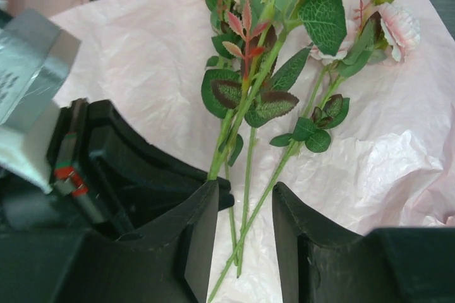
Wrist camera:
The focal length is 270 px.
From the camera's view, which way would the bouquet at (363, 36) have to be slid to move it away from the gripper, right or left?
(A) right
(B) left
(A) right
To get rid of the bloom at (400, 23) with a single half-width crop, which side should I cut away, left or right?
(A) left
(B) right
(B) right
